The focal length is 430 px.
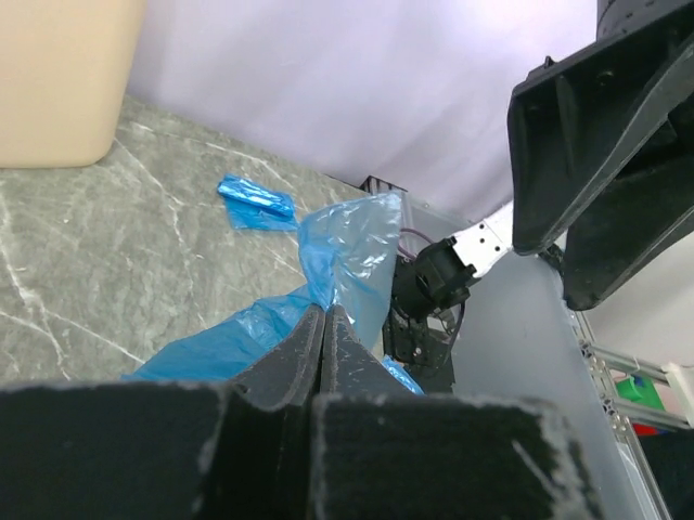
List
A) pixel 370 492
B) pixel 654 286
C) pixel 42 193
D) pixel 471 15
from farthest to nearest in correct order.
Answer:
pixel 654 286
pixel 471 15
pixel 42 193
pixel 370 492

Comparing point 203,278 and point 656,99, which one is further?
point 203,278

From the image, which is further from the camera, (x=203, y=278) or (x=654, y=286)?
(x=654, y=286)

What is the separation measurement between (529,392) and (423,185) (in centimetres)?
43.9

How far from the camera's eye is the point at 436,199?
2.980 ft

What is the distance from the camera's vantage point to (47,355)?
1.325ft

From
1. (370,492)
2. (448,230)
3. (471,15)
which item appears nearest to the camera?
(370,492)

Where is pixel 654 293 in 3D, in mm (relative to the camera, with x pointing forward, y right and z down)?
(1221, 898, 88)

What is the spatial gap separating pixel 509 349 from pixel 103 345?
0.642 metres

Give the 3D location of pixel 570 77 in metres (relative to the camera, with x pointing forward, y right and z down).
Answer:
(0.175, 0.094, -0.077)

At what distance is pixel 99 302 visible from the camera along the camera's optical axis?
1.492 ft

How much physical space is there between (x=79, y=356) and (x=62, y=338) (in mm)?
26

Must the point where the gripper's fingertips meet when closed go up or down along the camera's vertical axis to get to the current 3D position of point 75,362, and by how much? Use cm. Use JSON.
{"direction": "down", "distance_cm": 8.0}

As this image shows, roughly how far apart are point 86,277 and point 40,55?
22.1 cm

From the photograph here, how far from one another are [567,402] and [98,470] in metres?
0.881

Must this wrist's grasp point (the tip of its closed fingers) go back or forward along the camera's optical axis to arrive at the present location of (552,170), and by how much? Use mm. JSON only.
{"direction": "forward", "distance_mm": 19}

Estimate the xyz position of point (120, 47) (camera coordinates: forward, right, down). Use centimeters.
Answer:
(42.5, -22.8, -21.9)

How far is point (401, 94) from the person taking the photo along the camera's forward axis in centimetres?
71.1

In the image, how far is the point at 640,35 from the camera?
0.511ft

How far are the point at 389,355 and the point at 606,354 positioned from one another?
56.6cm

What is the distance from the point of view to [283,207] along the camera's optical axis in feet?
2.160

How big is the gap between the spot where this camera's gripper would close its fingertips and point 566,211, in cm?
9.4

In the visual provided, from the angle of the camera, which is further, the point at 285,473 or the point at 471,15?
the point at 471,15

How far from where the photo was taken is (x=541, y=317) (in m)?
0.880

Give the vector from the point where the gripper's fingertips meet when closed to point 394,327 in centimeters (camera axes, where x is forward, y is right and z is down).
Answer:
(48.8, 7.9, 8.0)

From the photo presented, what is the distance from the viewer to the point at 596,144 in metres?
0.159

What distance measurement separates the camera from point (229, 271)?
0.562 m
